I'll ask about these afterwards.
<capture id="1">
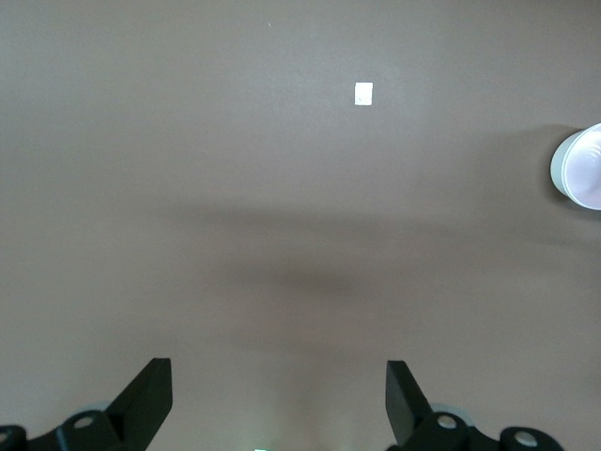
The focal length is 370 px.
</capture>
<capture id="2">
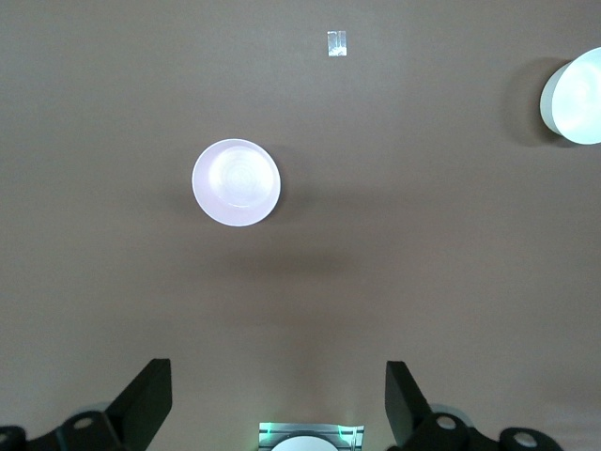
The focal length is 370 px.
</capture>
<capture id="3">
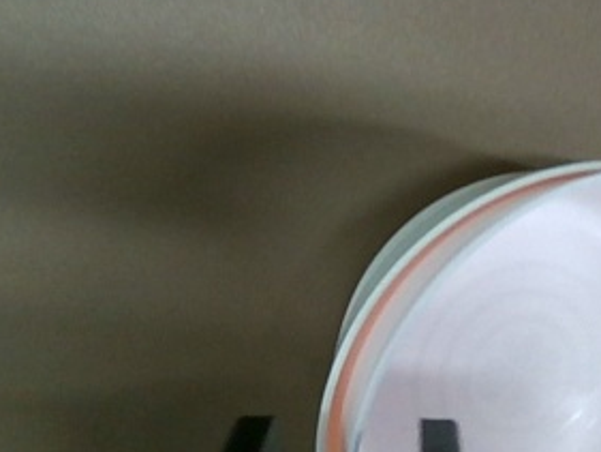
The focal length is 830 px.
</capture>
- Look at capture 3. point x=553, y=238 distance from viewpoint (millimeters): 208
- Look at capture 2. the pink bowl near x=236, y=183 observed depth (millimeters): 533
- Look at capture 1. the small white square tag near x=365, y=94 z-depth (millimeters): 520
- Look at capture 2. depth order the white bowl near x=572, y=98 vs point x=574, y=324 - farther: point x=574, y=324
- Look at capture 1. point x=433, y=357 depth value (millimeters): 621
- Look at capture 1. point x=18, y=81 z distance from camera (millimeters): 529
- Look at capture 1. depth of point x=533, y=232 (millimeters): 563
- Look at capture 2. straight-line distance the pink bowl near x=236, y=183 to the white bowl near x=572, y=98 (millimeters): 462
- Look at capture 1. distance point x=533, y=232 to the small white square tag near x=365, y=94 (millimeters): 337
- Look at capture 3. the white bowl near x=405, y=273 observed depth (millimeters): 181
